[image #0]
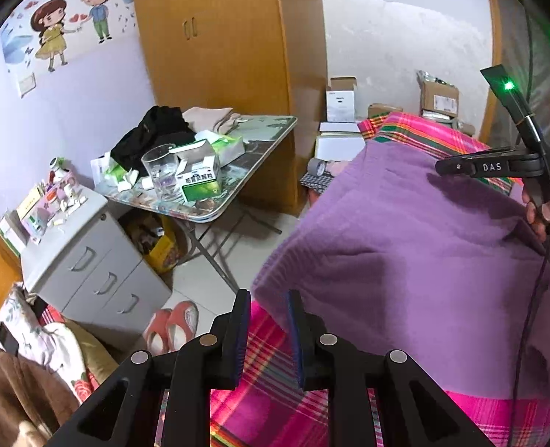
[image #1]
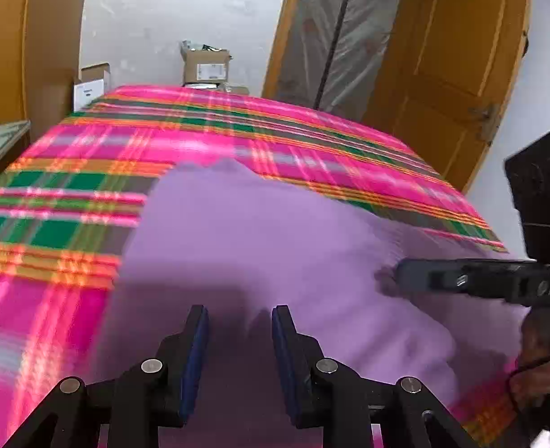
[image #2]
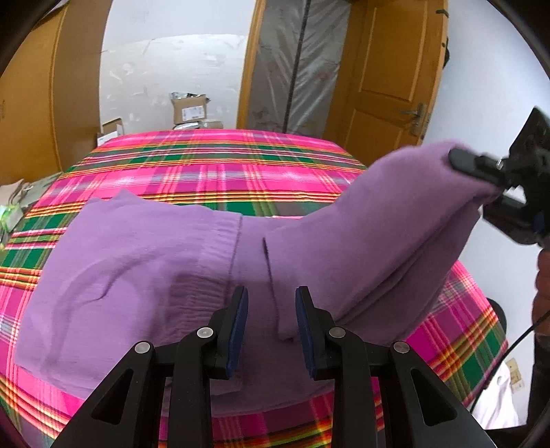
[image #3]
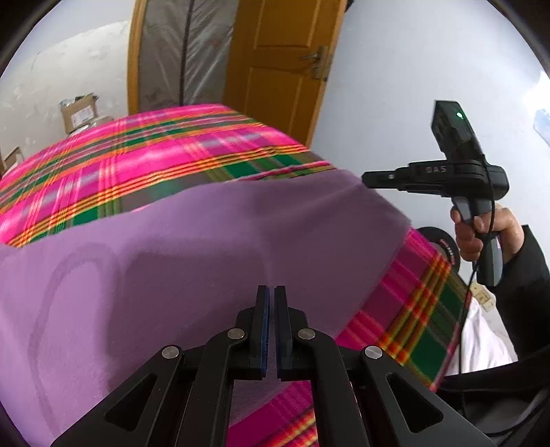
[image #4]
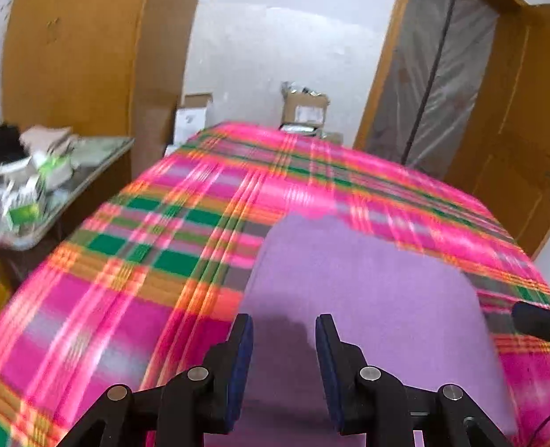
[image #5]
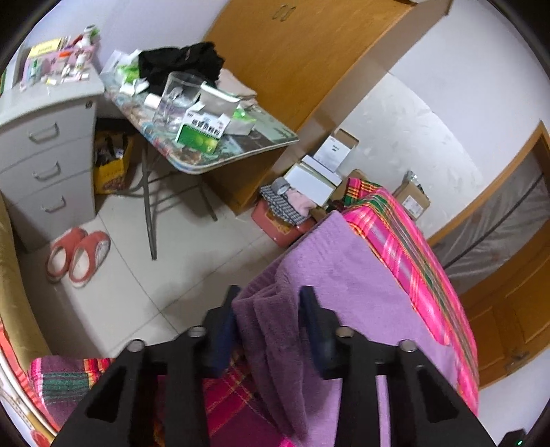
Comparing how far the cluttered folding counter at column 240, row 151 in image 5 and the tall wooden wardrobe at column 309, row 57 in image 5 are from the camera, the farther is the tall wooden wardrobe.
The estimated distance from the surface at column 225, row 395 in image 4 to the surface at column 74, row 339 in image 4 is 12 cm.
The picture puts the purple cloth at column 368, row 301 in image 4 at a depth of 19 cm.
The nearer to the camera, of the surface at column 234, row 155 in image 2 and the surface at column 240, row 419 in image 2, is the surface at column 240, row 419 in image 2.
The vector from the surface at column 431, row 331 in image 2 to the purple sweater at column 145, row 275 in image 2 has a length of 27 cm.
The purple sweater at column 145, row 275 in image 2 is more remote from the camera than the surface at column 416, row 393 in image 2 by 9 cm.
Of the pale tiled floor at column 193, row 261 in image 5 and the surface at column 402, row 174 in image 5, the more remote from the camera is the surface at column 402, row 174 in image 5.
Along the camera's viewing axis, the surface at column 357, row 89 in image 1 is 173 cm out.
